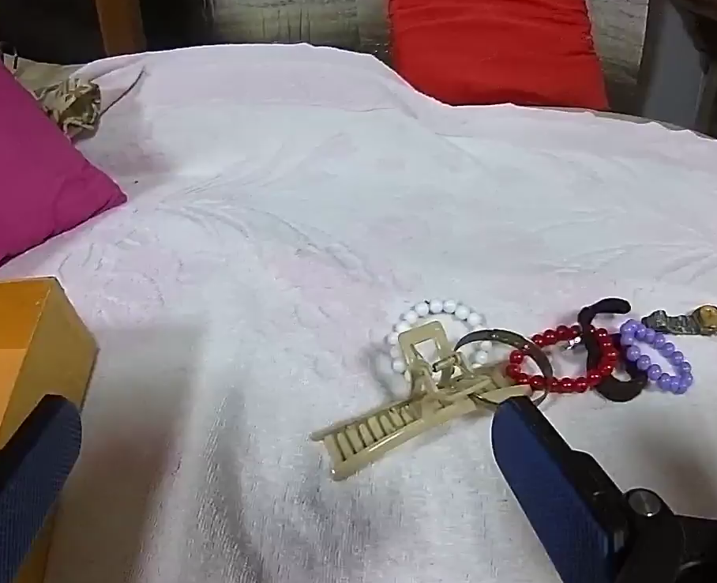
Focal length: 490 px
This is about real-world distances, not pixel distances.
**Question:** How far are the point at (x=454, y=138) and the point at (x=61, y=170) from each other?
**Answer:** about 41.5 centimetres

**Question:** the depth at the point at (x=591, y=72)?
**Answer:** about 73.1 centimetres

**Question:** does the camera sit more than 20 centimetres from the point at (x=61, y=170)
**Answer:** yes

**Question:** Figure out whether the point at (x=512, y=536) or the point at (x=302, y=124) is nearer the camera.
**Answer:** the point at (x=512, y=536)

**Question:** The point at (x=591, y=72) from the point at (x=72, y=233), distance?
**Answer:** about 83.7 centimetres

**Question:** How far does the camera sit from the point at (x=454, y=138)?
**Answer:** about 51.4 centimetres

**Question:** Distance, the point at (x=512, y=536) to the point at (x=302, y=124)?
**Answer:** about 46.0 centimetres

**Question:** How much farther from the viewer is the point at (x=72, y=233) than the point at (x=618, y=292)?
**Answer:** about 7.6 centimetres

